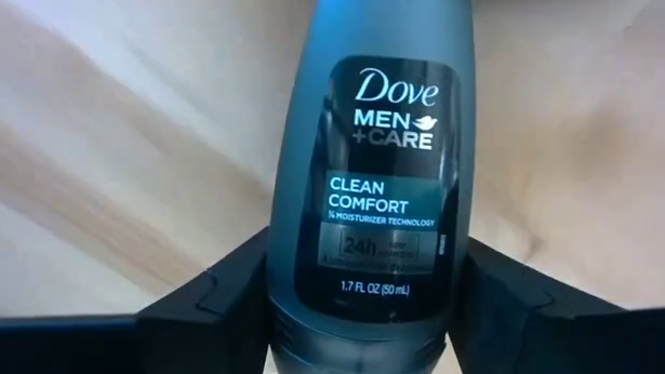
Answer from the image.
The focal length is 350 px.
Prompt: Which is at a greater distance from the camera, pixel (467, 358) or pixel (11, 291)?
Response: Pixel (11, 291)

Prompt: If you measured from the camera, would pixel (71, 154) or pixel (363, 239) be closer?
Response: Pixel (363, 239)

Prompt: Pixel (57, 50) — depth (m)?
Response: 0.118 meters

